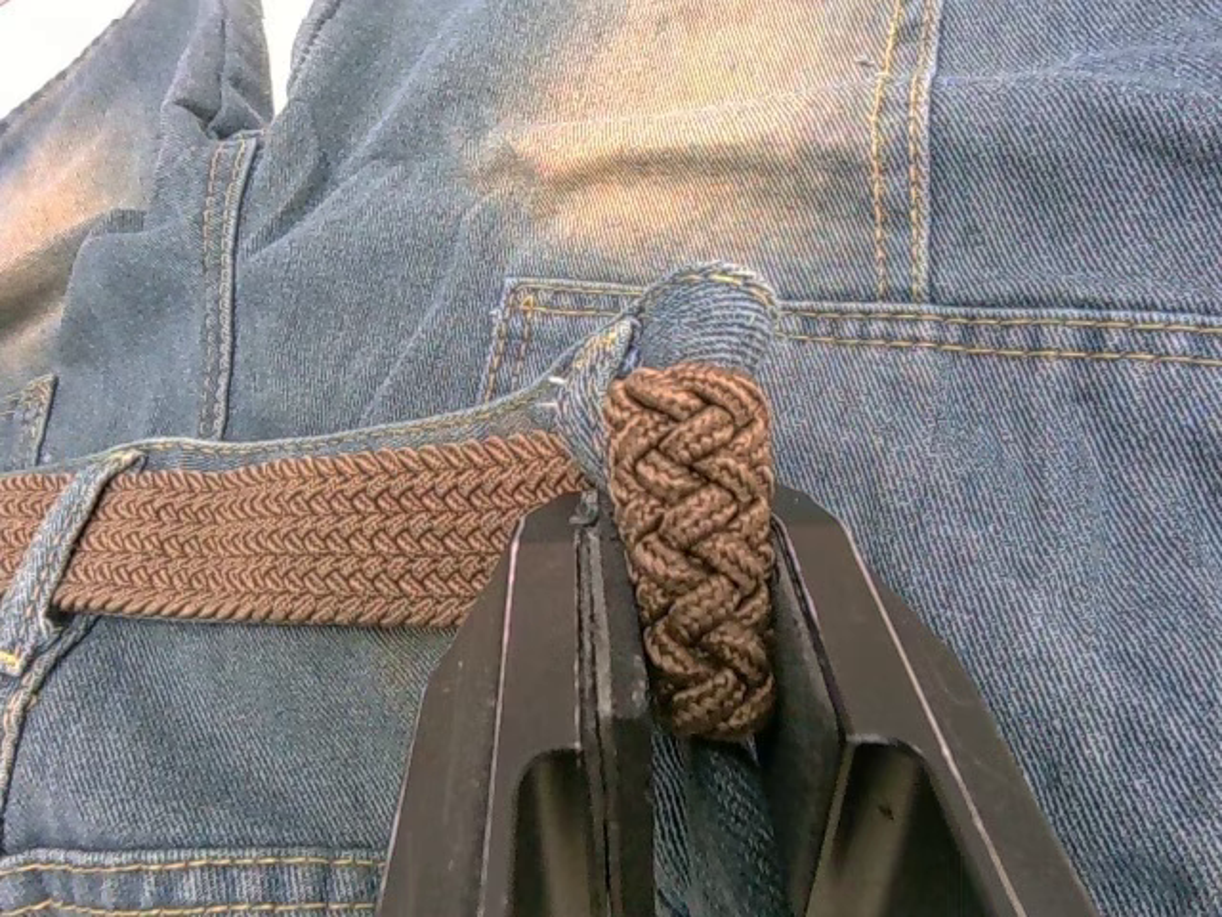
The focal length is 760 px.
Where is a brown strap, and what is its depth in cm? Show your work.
Position in the image: (690, 447)
Endpoints: (685, 365), (705, 733)
Size in pixels = sqrt((705 - 685)^2 + (733 - 365)^2) = 369 px
Physical size ≈ 3.6 cm
Depth = focal length * physical size / size in pixels = 760 * 3.6 / 369 = 7.4 cm
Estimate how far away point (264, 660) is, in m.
0.115
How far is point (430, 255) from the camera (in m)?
0.182
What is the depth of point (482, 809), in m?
0.054
